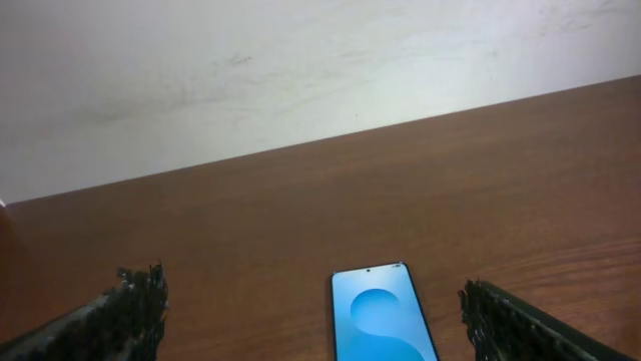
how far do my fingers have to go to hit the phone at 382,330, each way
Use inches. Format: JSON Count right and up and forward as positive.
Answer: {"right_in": 2.0, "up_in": -6.1, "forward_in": 4.5}
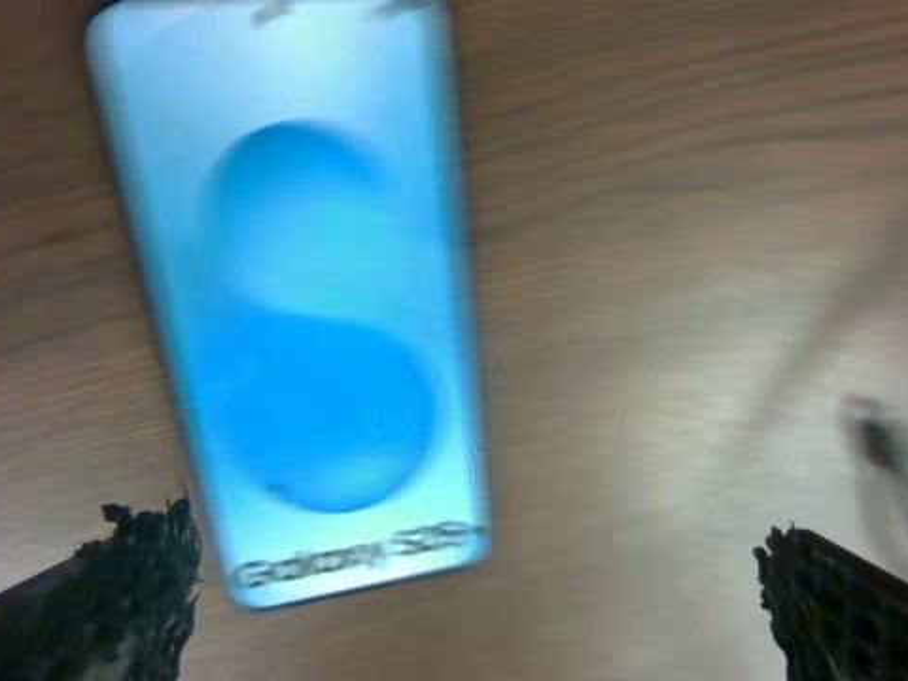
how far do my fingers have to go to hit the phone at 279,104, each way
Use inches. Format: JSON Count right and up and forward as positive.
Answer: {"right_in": -2.0, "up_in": 2.3, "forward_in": 3.3}
